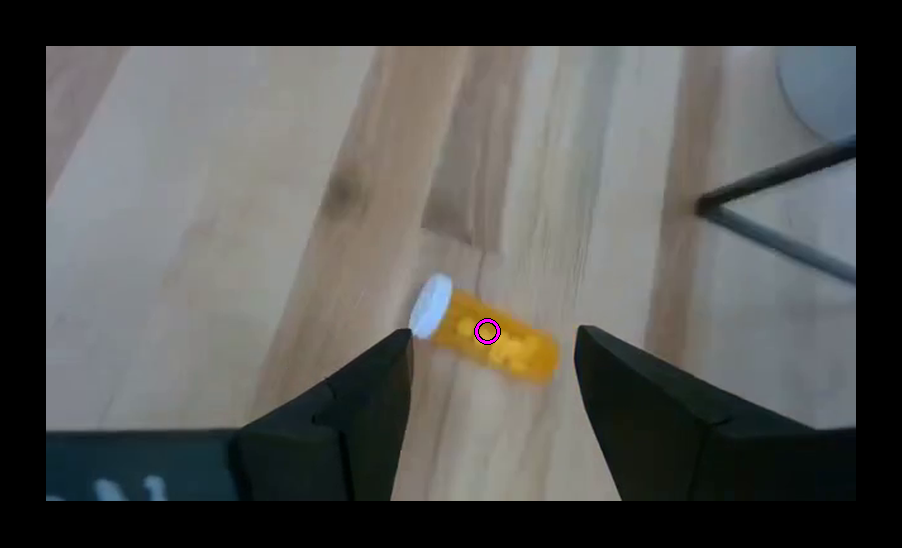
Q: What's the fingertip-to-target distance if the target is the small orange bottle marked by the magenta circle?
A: 7.4 centimeters
